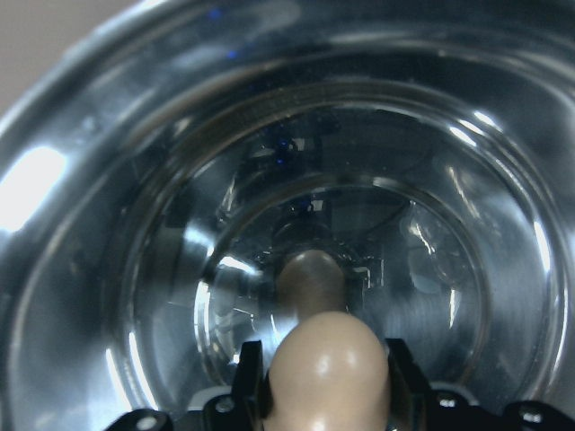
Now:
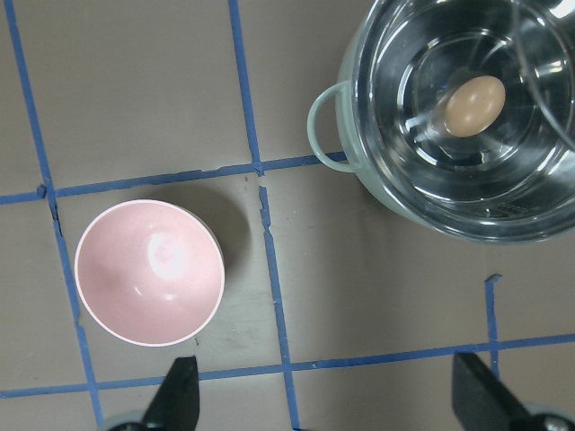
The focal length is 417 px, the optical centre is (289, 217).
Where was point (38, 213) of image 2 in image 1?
out of view
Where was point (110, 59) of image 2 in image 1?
out of view
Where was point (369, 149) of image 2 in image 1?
out of view
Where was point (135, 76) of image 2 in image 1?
out of view
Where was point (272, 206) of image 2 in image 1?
out of view
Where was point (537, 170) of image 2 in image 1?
out of view
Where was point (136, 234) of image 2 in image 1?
out of view
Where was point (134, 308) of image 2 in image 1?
out of view
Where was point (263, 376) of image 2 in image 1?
out of view
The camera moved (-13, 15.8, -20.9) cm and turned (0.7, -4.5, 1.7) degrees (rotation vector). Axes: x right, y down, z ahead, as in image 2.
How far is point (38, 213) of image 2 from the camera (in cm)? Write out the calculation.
In image 1: out of view, so can't triangulate
Depth ≈ 47.3 cm
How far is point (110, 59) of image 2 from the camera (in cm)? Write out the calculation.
In image 1: out of view, so can't triangulate
Depth ≈ 44.3 cm
